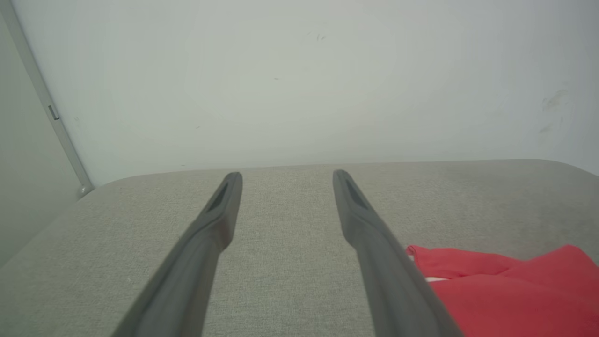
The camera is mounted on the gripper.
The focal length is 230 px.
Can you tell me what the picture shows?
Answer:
Two dark gripper fingers reach over a grey surface in front of a pale wall, with a piece of red fabric at the lower right.
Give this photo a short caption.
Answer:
Gripper above a grey surface with red cloth
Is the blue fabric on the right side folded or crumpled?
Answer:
The fabric on the right is red, not blue, and it looks loosely crumpled.
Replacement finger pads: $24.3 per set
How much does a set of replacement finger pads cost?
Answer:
A set of replacement finger pads costs $24.3.
Estimate how far from the lens the garment located at (510, 289) is. A rough figure will do. Don't use digits.
Answer:
One hundred ninety-three millimetres.
